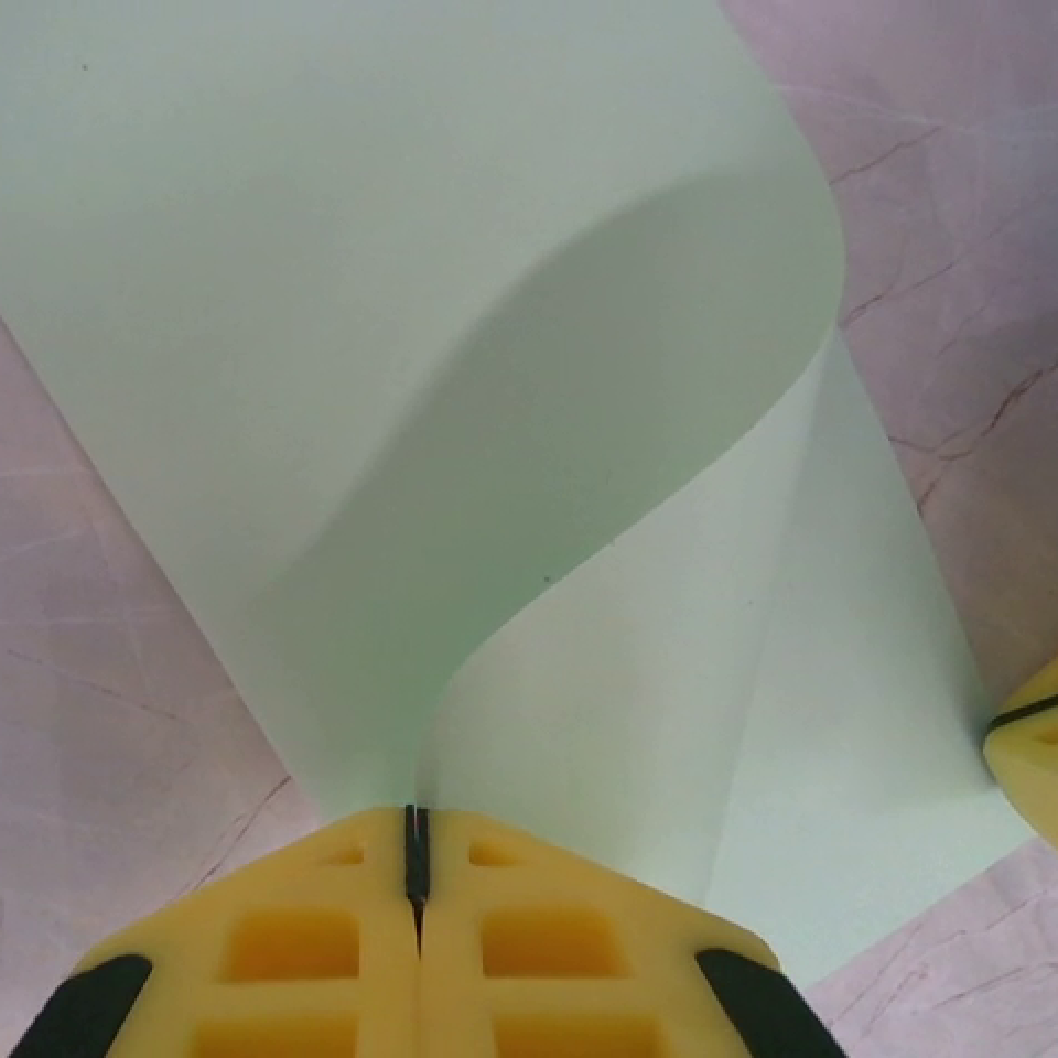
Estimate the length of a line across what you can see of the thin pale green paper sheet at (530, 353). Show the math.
Physical span ≈ 9.9 cm
Edge pixels: (172, 578), (818, 173)
Span in pixels = √((818 − 172)² + (578 − 173)²) = 762 px
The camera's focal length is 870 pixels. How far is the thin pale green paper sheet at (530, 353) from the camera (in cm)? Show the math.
Distance from the camera = focal length × physical span ÷ span in pixels = 870 × 9.9 ÷ 762 = 11.3 cm
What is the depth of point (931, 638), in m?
0.129
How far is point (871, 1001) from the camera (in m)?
0.137
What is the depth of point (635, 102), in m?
0.109
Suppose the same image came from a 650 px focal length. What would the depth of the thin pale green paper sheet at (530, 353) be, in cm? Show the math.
Distance from the camera = focal length × physical span ÷ span in pixels = 650 × 9.9 ÷ 762 = 8.4 cm
